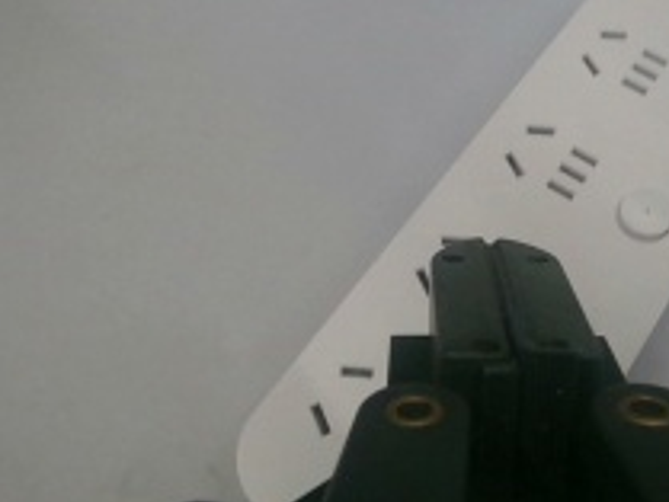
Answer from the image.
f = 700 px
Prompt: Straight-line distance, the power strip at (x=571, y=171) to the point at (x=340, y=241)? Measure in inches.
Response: ~2.8in

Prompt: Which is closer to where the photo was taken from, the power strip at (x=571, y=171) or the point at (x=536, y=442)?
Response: the point at (x=536, y=442)

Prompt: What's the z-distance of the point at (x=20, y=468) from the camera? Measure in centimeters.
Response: ~19.6cm

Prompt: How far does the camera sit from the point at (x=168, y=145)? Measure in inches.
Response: ~9.3in

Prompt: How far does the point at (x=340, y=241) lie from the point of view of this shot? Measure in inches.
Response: ~8.4in

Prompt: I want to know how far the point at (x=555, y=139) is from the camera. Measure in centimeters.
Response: ~18.7cm

